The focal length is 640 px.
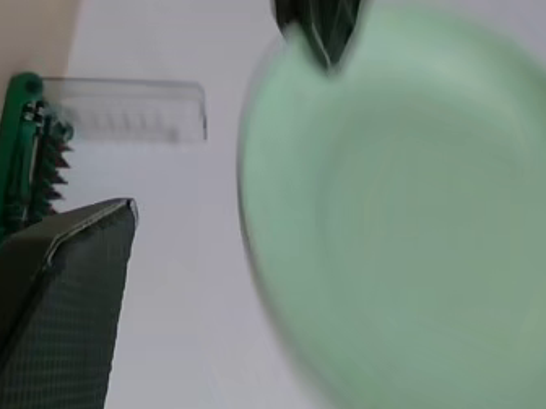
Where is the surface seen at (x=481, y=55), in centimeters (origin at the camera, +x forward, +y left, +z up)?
(27.1, -9.0, 6.4)

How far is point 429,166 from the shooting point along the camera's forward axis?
243 millimetres

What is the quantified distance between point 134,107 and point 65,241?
0.533 metres

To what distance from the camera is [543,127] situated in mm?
263

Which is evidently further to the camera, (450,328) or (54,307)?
(450,328)

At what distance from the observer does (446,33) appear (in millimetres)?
271

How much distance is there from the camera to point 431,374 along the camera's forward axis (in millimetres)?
193

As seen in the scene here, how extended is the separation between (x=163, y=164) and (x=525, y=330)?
0.474 metres

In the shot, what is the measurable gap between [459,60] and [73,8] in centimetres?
51.6

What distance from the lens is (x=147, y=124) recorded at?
0.617m

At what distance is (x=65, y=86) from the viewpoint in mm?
581

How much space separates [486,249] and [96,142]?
48.6 centimetres

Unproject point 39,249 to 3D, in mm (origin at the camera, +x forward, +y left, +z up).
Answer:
(75, 27, -5)

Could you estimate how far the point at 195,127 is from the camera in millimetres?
608

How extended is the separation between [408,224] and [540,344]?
0.191ft

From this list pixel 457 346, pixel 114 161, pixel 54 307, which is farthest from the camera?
pixel 114 161

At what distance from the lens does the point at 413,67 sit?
262 mm

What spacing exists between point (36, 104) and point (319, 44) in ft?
1.221

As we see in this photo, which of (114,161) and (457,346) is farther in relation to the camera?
(114,161)

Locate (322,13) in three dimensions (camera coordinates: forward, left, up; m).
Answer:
(0.223, -0.018, 0.067)

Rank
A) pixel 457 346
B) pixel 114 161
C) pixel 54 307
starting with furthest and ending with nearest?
pixel 114 161
pixel 457 346
pixel 54 307

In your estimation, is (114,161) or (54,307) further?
(114,161)

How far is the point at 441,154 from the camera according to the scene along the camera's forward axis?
24.7cm
